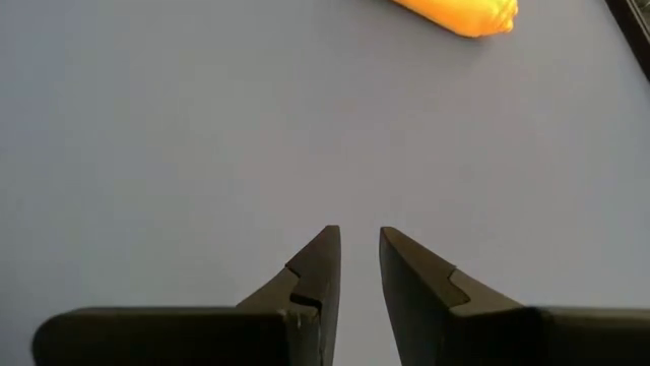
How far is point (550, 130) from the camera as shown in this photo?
1.209 feet

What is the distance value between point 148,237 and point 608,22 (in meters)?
0.618

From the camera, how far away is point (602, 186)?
375 millimetres

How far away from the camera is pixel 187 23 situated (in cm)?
24.4

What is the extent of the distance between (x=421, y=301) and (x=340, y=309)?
163mm

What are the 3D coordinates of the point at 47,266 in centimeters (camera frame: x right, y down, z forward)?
(-15.0, 4.4, 17.4)

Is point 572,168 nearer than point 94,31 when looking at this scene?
No

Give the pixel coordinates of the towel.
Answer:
(458, 12)

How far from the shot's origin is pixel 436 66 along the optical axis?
329mm

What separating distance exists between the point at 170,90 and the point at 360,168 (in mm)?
148

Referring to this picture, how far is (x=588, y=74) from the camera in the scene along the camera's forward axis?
431mm

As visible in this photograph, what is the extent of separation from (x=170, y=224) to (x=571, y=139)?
1.389 ft

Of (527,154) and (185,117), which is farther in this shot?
(527,154)

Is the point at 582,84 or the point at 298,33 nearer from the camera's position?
the point at 298,33

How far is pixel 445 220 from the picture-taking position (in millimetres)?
280

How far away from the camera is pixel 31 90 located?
195 millimetres

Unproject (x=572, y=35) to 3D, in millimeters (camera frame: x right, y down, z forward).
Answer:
(331, -203, 444)

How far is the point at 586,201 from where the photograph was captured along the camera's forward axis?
35.6 centimetres
